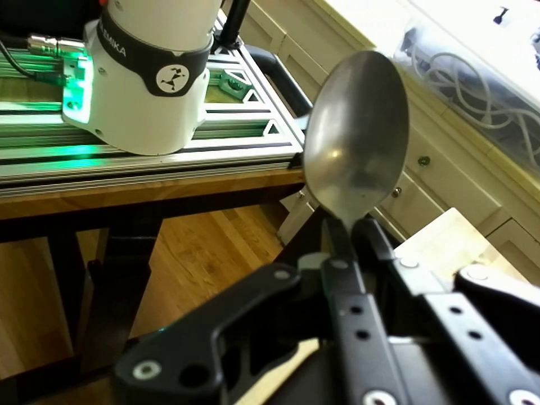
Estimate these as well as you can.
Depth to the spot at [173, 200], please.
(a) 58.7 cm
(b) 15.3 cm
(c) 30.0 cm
a

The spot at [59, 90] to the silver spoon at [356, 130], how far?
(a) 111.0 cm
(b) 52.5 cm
b

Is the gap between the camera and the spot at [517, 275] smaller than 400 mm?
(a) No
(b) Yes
a

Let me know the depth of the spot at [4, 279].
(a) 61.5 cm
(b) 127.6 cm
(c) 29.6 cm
b

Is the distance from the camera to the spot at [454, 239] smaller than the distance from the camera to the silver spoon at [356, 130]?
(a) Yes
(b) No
b

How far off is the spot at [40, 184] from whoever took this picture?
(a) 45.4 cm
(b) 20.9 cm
a

